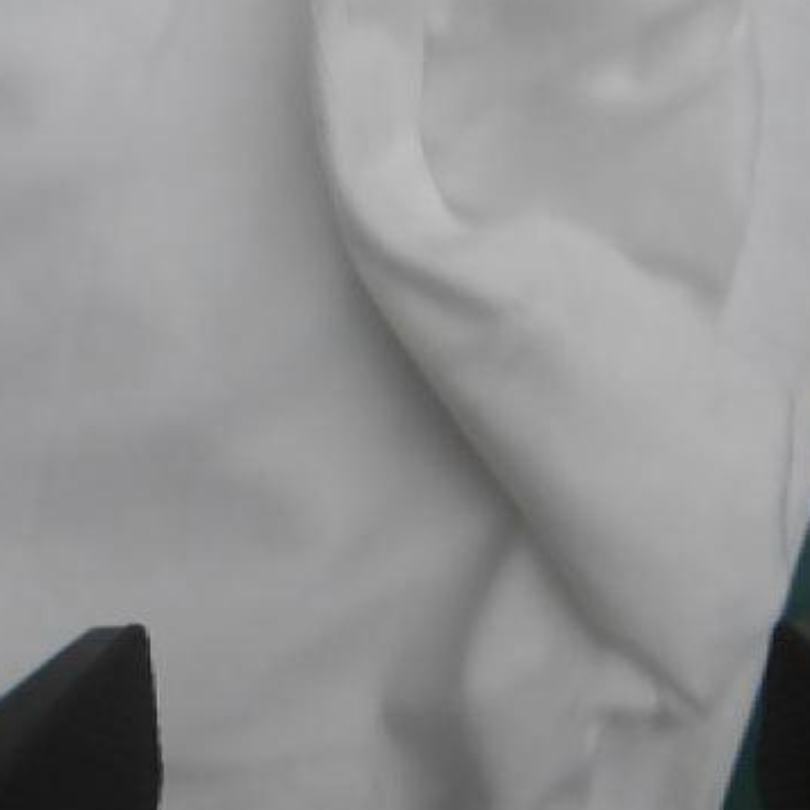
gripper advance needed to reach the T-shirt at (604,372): 11 centimetres.
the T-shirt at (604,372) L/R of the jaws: Right.
